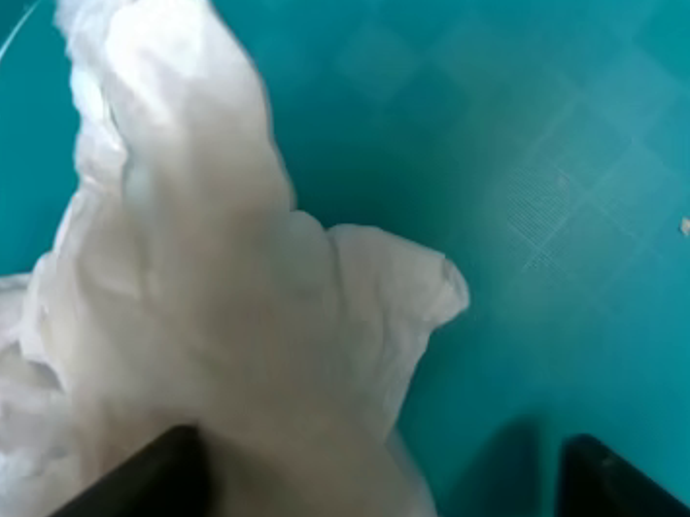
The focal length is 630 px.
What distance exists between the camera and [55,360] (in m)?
0.099

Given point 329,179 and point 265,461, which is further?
point 329,179

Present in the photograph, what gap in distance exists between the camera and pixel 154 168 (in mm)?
104

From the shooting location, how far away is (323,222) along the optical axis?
0.385 feet

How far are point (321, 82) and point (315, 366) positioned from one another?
5.3 cm

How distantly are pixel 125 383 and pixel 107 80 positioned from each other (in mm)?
49

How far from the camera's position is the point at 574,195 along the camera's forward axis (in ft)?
0.367

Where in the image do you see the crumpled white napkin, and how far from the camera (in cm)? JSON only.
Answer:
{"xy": [179, 325], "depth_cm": 9.8}

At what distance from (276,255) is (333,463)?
0.033 meters

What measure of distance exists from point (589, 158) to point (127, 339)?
0.276ft

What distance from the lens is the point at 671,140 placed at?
4.33 inches

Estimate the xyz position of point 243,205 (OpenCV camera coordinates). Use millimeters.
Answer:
(-16, -9, 103)

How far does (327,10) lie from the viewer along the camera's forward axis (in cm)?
11.7

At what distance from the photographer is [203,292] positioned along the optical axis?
9.9 centimetres

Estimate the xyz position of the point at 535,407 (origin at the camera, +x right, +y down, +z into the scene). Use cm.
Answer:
(3.5, 2.7, 11.4)

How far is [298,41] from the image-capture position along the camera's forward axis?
0.118 metres

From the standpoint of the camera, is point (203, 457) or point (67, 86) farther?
point (67, 86)
